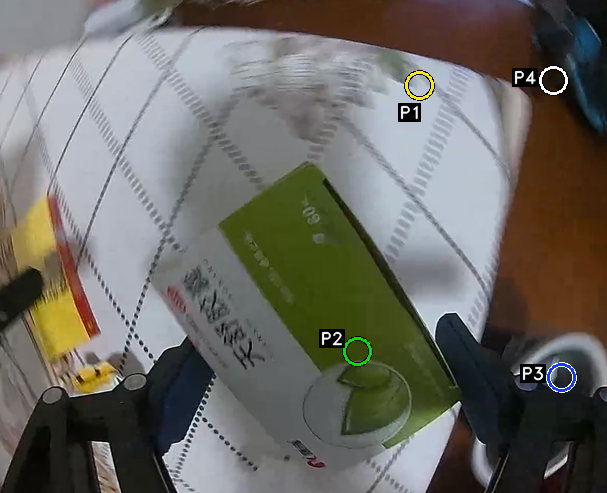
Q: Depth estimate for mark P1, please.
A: 16.0cm
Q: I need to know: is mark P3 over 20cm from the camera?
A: Yes
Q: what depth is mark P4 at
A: 47.6cm
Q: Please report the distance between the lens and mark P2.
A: 8.2cm
